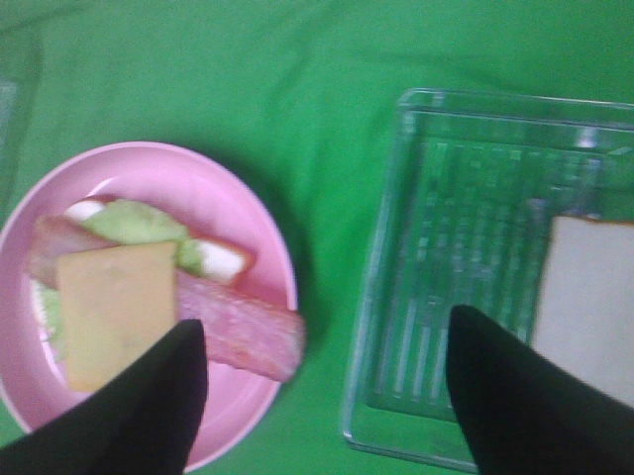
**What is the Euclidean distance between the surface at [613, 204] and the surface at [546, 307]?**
Around 7.5 cm.

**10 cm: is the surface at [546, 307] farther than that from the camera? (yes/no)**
Yes.

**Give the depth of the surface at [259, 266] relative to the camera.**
Around 32.0 cm.

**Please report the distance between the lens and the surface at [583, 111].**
Around 30.9 cm.

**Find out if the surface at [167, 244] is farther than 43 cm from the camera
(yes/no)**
No.

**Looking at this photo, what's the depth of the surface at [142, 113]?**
Around 34.7 cm.

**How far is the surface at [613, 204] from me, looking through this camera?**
Around 30.6 cm.

